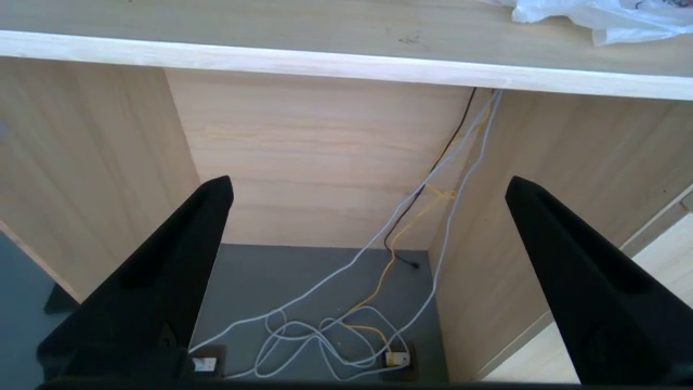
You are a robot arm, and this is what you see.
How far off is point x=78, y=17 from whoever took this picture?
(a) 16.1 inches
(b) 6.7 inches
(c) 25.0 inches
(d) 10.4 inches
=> (d) 10.4 inches
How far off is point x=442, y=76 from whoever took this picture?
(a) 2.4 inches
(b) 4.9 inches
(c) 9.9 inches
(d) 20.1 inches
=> (c) 9.9 inches
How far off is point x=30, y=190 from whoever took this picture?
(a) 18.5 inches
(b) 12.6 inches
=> (a) 18.5 inches
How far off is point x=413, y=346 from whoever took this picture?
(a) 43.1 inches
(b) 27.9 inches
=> (a) 43.1 inches
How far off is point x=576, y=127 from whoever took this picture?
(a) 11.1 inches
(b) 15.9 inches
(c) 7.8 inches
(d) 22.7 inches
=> (d) 22.7 inches
